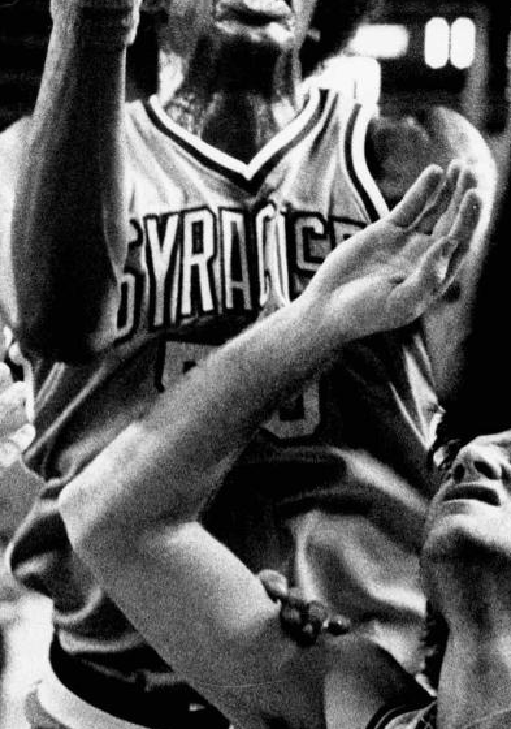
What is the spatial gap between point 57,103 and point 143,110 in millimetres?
169

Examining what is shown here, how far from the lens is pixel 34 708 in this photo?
3444 mm

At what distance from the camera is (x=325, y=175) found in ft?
11.4

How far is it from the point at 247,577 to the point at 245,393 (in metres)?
0.26

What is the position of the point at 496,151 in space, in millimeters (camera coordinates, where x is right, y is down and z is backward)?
(338, -299, -3399)

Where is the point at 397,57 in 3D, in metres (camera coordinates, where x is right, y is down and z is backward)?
(0.21, -0.44, -3.49)

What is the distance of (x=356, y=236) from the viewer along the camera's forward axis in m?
3.44

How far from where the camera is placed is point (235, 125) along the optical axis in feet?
11.5

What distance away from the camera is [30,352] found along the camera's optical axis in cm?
344

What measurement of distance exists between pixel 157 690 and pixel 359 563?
331 millimetres

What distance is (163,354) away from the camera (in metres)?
3.43

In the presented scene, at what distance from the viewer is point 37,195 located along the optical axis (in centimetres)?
340

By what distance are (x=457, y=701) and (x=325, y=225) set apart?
711 millimetres

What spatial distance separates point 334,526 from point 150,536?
282 mm

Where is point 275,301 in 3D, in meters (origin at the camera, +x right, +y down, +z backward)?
(0.03, -0.09, -3.45)

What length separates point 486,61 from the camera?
11.2ft

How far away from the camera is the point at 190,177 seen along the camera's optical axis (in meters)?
3.49

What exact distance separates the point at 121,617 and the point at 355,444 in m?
0.41
